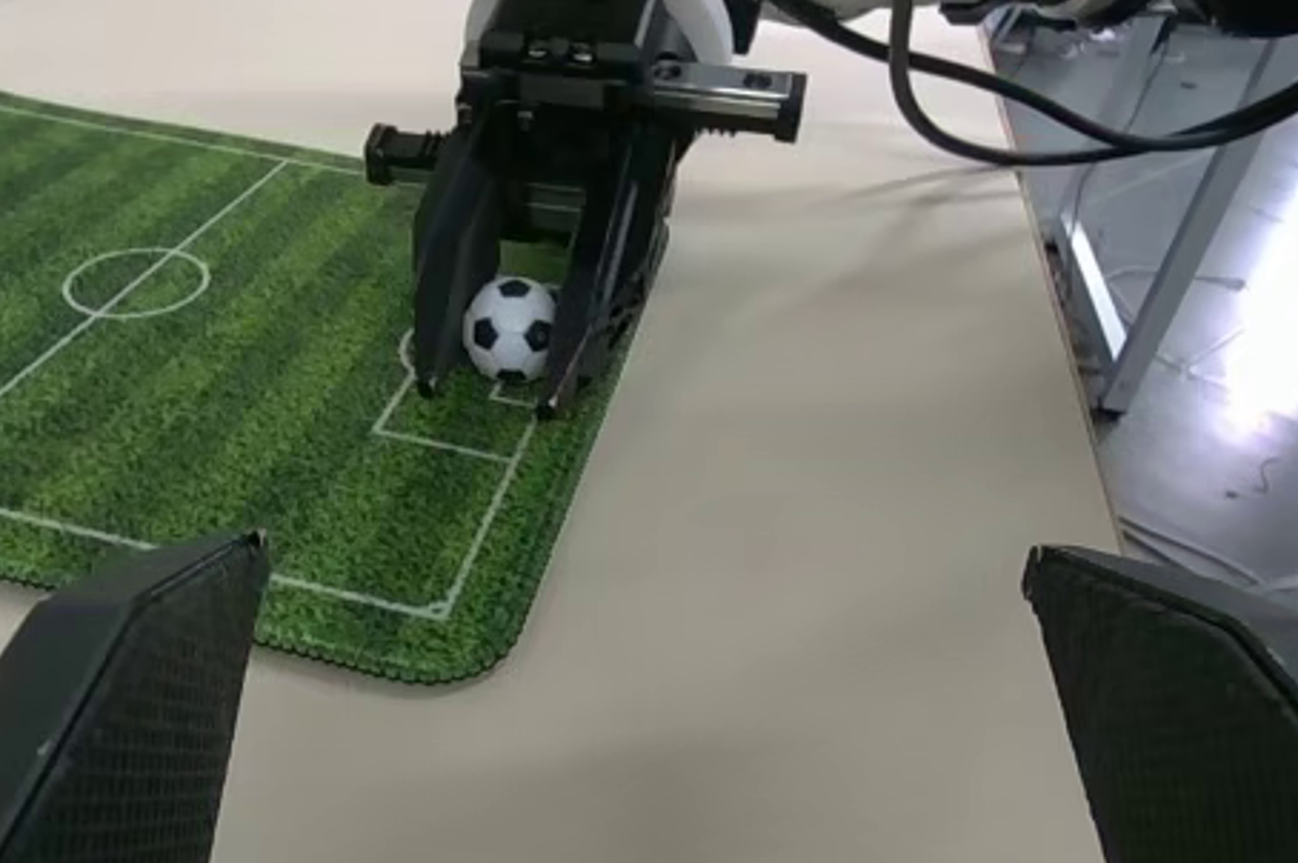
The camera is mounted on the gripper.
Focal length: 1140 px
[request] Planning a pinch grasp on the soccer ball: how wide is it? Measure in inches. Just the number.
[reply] 0.7
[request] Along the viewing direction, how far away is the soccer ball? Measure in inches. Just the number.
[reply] 9.5
